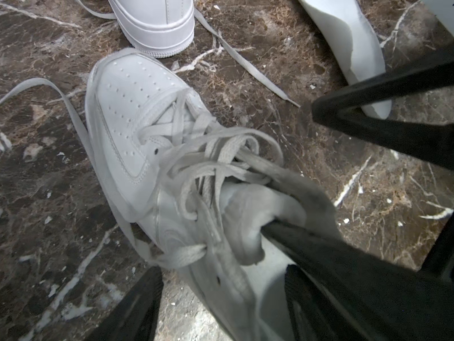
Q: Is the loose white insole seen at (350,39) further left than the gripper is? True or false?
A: False
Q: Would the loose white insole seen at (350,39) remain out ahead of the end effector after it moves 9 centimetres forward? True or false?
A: True
